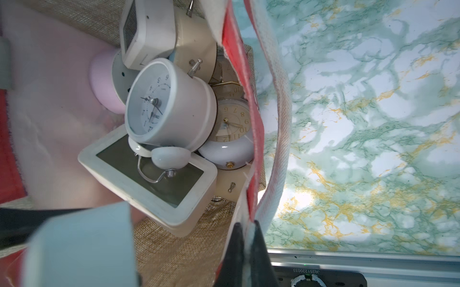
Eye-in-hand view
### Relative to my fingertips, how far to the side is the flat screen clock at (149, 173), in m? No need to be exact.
0.09 meters to the left

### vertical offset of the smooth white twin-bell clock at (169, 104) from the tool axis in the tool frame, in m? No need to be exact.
0.05 meters up

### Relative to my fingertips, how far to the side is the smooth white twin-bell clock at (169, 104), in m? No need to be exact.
0.06 meters to the left

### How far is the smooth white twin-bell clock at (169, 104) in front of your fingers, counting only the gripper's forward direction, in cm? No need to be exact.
about 7 centimeters

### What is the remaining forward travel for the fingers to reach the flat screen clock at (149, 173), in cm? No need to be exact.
about 7 centimeters

